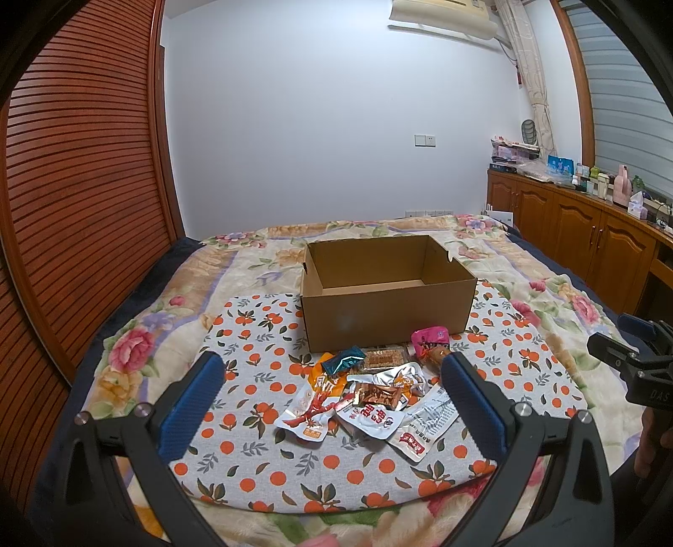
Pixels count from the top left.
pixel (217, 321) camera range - 544 mm
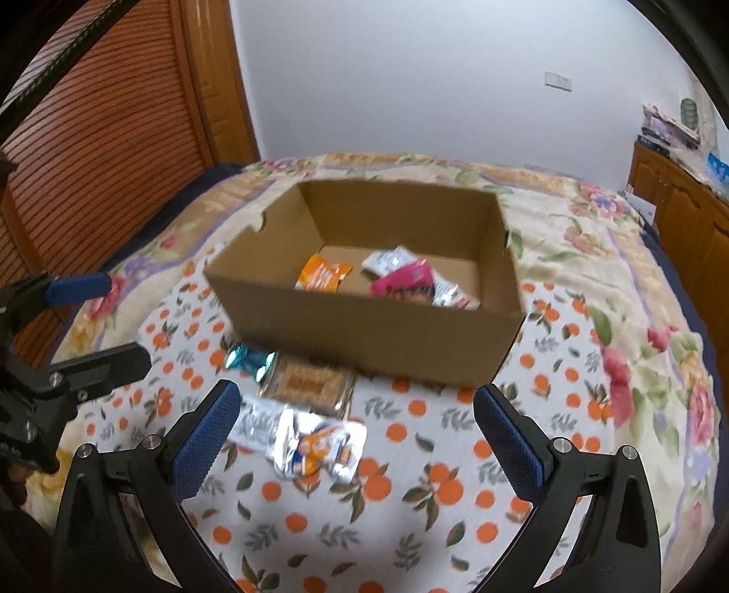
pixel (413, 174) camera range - 783 mm
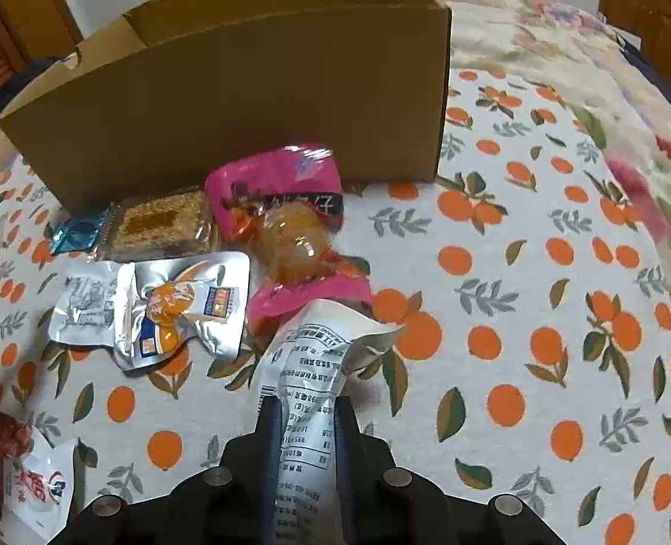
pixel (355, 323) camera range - 133 mm
